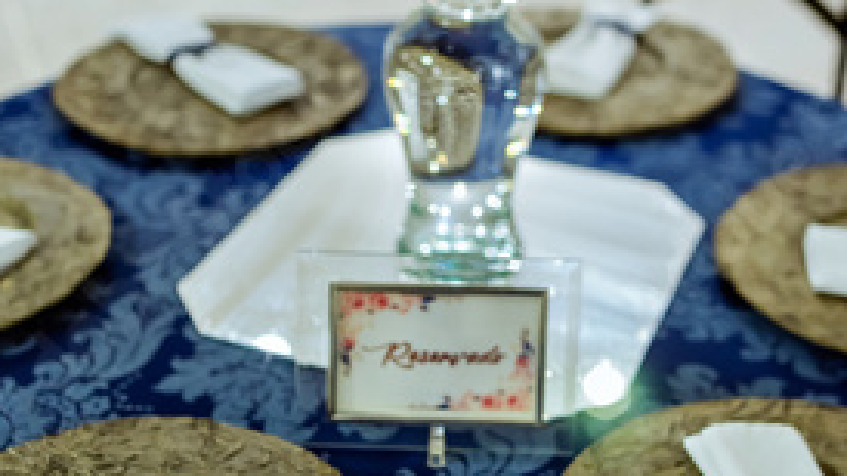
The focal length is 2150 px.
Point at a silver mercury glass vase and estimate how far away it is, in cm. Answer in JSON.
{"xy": [465, 66], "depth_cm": 161.3}
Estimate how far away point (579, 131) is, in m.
1.914
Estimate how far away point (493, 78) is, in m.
1.616
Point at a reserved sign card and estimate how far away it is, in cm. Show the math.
Location: (437, 353)
Edges: (332, 350), (542, 353)
Size in the image = sqrt((542 - 332)^2 + (353 - 350)^2) = 210 px
Actual size: about 14.7 cm
Depth = focal length * actual size / size in the image = 2150 * 14.7 / 210 = 150.5 cm
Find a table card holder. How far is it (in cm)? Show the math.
Location: (440, 353)
Edges: (298, 338), (576, 369)
Size in the image = sqrt((576 - 298)^2 + (369 - 338)^2) = 280 px
Actual size: about 19.6 cm
Depth = focal length * actual size / size in the image = 2150 * 19.6 / 280 = 150.5 cm
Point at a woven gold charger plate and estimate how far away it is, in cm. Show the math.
Location: (190, 119)
Edges: (57, 106), (366, 85)
Size in the image = sqrt((366 - 57)^2 + (106 - 85)^2) = 310 px
Actual size: about 27.8 cm
Depth = focal length * actual size / size in the image = 2150 * 27.8 / 310 = 192.8 cm
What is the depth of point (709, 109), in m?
1.954
